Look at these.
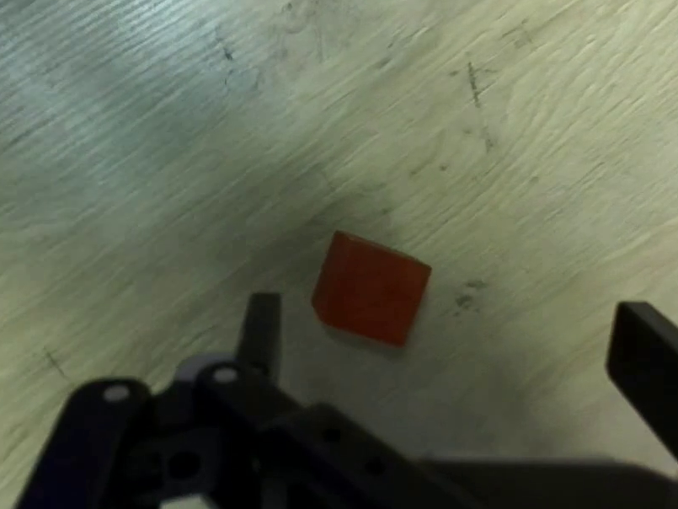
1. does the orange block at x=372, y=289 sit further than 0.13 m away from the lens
yes
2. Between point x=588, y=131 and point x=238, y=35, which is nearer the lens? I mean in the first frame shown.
point x=238, y=35
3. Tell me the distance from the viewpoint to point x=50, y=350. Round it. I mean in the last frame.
0.28 m
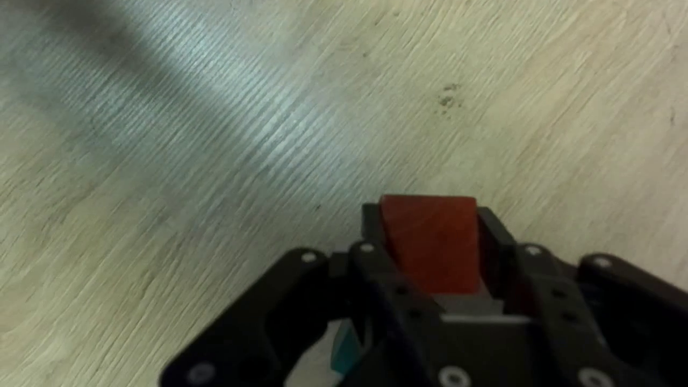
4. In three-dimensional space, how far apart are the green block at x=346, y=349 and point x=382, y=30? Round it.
0.20 m
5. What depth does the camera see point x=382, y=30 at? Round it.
0.27 m
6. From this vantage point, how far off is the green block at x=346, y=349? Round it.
0.21 m
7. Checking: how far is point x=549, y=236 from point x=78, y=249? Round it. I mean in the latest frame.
0.30 m
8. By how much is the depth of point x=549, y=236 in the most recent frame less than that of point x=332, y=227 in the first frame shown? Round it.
0.05 m
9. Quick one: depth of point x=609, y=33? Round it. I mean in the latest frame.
0.27 m
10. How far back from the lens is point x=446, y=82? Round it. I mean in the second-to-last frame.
0.31 m
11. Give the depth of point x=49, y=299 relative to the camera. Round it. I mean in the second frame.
0.25 m
